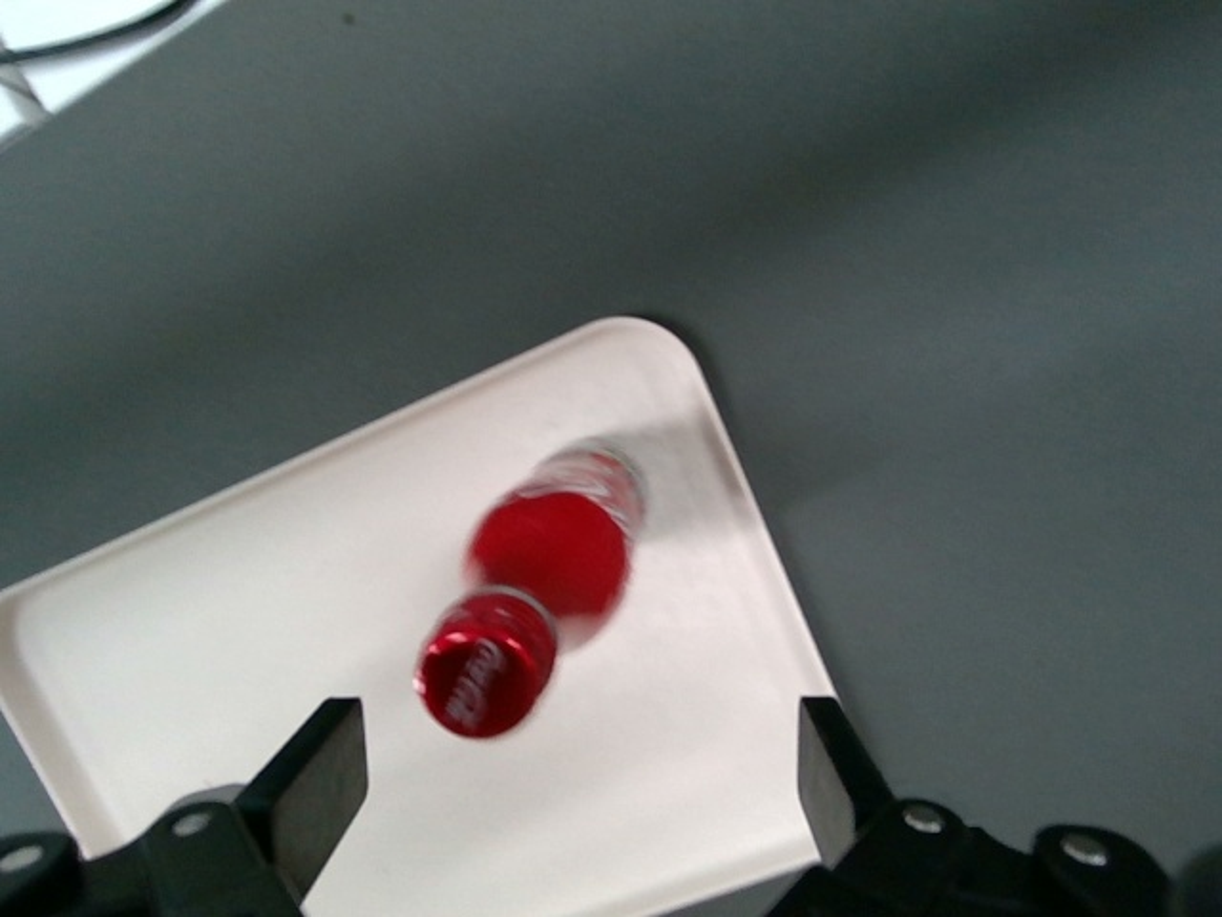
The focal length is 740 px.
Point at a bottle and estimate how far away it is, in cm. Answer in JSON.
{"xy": [520, 612], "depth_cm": 16.5}
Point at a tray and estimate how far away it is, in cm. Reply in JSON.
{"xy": [231, 633], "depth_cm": 35.0}
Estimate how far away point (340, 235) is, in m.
0.322
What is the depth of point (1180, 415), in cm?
31.3
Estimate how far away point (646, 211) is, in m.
0.313
